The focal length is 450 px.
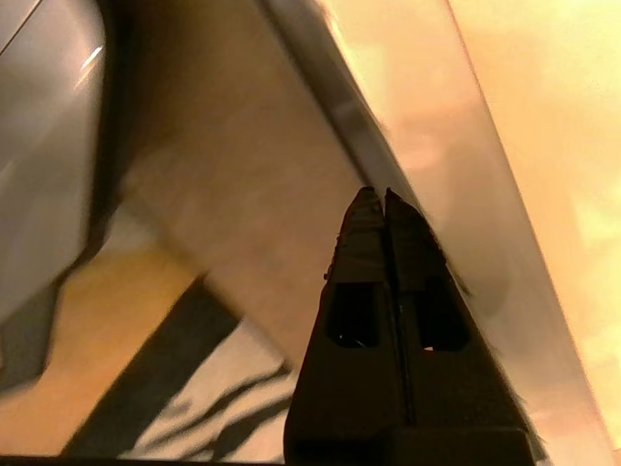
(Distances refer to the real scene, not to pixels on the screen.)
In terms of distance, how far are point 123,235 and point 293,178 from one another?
0.209m

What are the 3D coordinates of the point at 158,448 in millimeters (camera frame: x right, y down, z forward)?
(-227, 321, 684)

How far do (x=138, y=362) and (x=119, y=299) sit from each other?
0.329 feet

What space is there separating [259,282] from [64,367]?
0.887 feet

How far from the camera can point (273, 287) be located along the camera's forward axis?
59.5 centimetres

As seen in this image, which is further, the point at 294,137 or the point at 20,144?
the point at 294,137

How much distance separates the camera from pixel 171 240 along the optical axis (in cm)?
54.8

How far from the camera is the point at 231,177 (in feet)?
1.703

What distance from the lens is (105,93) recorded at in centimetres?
23.1

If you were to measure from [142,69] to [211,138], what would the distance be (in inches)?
3.71

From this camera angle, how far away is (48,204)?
257mm

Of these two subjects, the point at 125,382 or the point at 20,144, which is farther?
the point at 125,382

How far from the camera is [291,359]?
654 millimetres

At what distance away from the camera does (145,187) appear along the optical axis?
0.517 m

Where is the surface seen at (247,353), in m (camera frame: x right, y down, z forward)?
(-0.088, 0.167, 0.636)

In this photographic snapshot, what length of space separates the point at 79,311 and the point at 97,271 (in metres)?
0.057

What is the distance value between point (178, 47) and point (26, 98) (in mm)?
253

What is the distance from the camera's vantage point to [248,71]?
1.528 feet

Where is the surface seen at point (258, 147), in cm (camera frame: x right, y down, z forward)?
(-5.8, -9.6, 50.6)

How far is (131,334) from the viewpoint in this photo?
1.948 ft
